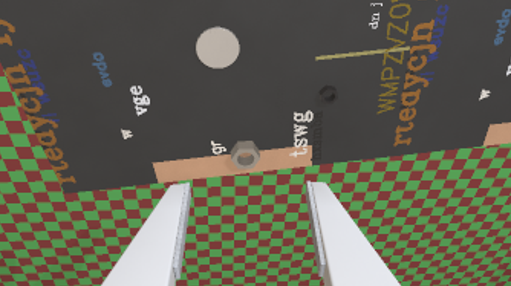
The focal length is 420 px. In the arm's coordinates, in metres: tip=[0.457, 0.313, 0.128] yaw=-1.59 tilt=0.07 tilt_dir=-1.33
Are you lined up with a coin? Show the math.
Coin: pixel (218, 48)
Spot straight below the gripper: (232, 46)
Offset right in the image ~ -0.008 m
Offset up in the image ~ 0.000 m
Image right, in the arm's axes = (cos(yaw), sin(yaw)) = (cos(-1.59), sin(-1.59)) = (-0.019, -1.000)
Image up, in the arm's axes = (-sin(yaw), cos(yaw)) = (1.000, -0.019)
Move = offset right * image right + offset up * image up = -0.008 * (-0.019, -1.000) + 0.000 * (1.000, -0.019) = (0.000, 0.008) m
New position = tip + move = (0.457, 0.313) + (0.000, 0.008) = (0.457, 0.321) m
Length of the move = sqrt(0.000**2 + 0.008**2) = 0.008 m
Lined up (within 0.02 m)? 0.008 < 0.02, so yes
